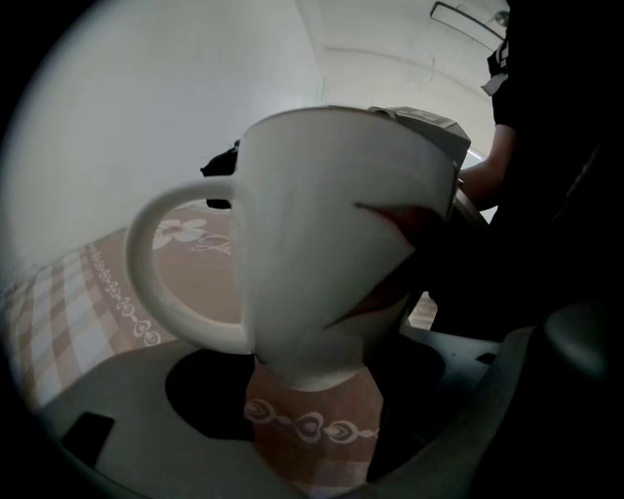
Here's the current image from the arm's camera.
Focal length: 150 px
[request] Tell me how far into the scene the spot at (x=255, y=116) sits, measured from the camera. Report lengths in inches. Roughly is fine.
[reply] 24
[request] What is the distance between the camera and the spot at (x=209, y=220), in inches? Roughly is fine.
[reply] 12
[request] Distance of the spot at (x=203, y=151) from the lens, in inches? Roughly is fine.
[reply] 16
[request] Give me the depth of the spot at (x=190, y=290). Report lengths in inches. Roughly is fine.
[reply] 5
[request] The spot at (x=193, y=249) — depth, in inches? Roughly is fine.
[reply] 8
[request] how far away is the spot at (x=196, y=204) from the camera in this shot
Report lengths in inches. Roughly is fine.
[reply] 18
[request] From where this photo was taken, how far away is the spot at (x=191, y=250), in inches? Roughly is fine.
[reply] 8
[request] What's the distance between the spot at (x=203, y=151) and the spot at (x=196, y=204), in inches? Roughly is fine.
[reply] 8
